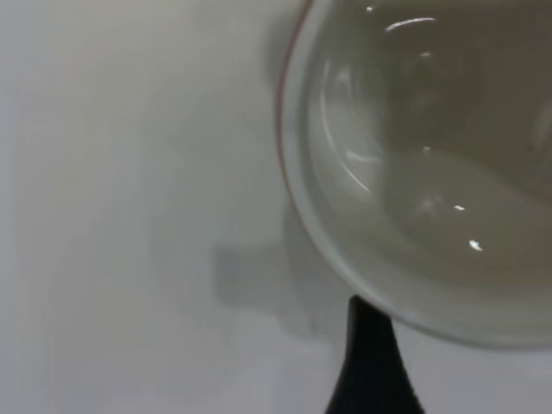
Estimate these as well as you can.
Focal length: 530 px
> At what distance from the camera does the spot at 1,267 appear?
24.2cm
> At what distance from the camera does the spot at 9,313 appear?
24.6cm
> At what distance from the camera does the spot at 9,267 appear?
24.0cm
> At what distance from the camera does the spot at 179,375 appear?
24.4cm
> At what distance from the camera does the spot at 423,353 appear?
22.8cm
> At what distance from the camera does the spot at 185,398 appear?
24.6cm
